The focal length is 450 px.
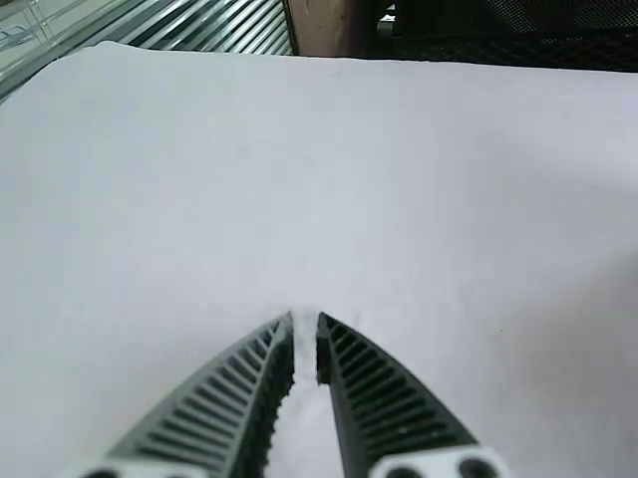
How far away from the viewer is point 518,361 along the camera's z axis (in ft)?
0.689

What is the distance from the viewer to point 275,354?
0.382ft

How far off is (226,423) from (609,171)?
30.0 cm

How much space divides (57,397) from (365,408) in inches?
7.49

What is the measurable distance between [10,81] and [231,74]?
0.878 feet

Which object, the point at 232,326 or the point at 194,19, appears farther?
the point at 194,19

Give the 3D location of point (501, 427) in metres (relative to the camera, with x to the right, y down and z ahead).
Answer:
(0.077, 0.080, 0.191)

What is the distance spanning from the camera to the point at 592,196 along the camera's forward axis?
0.279 metres

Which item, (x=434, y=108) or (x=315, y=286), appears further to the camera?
(x=434, y=108)

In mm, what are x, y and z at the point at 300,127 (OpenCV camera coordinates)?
(-16, -91, 367)

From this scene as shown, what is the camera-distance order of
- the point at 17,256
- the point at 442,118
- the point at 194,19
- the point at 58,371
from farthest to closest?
the point at 194,19
the point at 442,118
the point at 17,256
the point at 58,371

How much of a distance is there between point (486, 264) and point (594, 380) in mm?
76

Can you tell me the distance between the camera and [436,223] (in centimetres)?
27.7

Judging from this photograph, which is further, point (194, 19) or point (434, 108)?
point (194, 19)

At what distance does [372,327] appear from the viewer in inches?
9.07

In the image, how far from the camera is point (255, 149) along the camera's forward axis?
0.352 meters

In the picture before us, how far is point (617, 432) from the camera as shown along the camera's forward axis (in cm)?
18.5

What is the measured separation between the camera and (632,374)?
20.1 centimetres

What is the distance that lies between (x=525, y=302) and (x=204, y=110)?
1.010ft

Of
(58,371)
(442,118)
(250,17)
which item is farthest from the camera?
(250,17)

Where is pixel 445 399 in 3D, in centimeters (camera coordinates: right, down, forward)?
(5.6, 7.2, 20.2)

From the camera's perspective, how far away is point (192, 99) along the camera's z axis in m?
0.421

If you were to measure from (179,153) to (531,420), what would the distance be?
0.980ft
